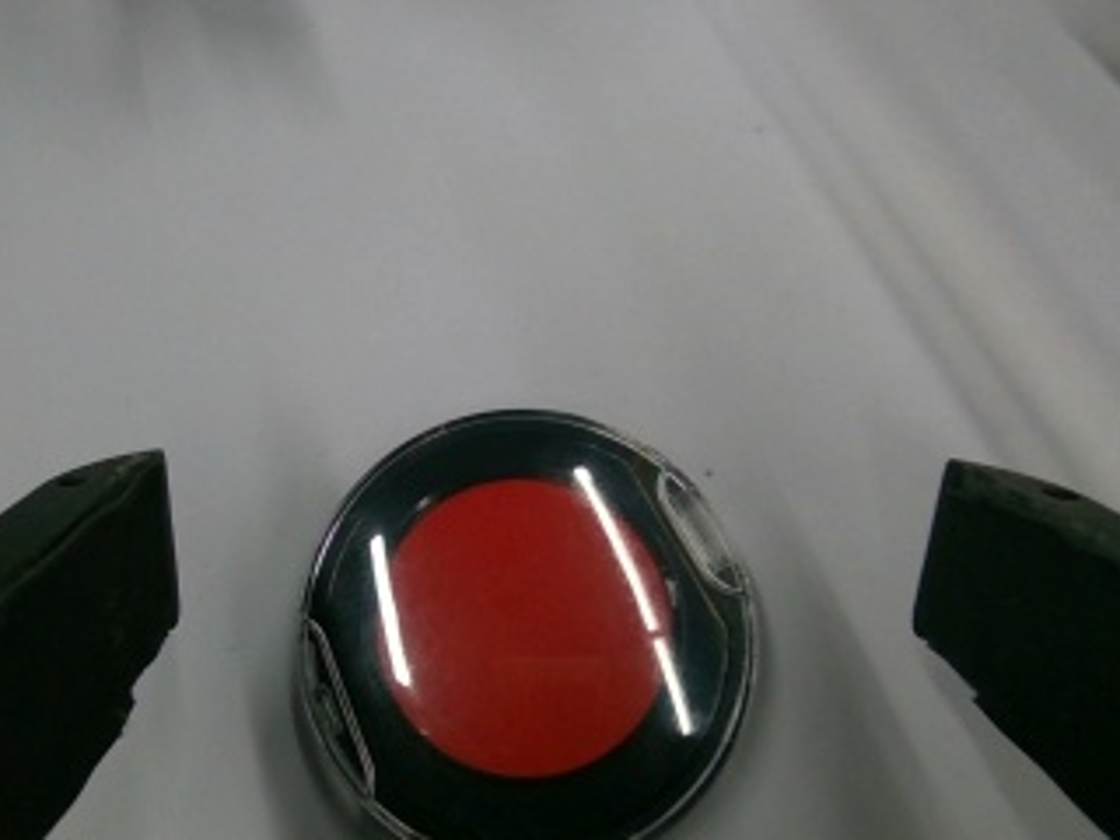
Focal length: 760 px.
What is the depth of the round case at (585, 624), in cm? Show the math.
Physical span: about 6.0 cm
Edges: (303, 619), (755, 628)
Span in the image = sqrt((755 - 303)^2 + (628 - 619)^2) = 452 px
Depth = focal length * physical span / span in the image = 760 * 6.0 / 452 = 10.1 cm
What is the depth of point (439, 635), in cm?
10.2
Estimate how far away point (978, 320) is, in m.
0.125
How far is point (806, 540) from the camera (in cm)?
11.2
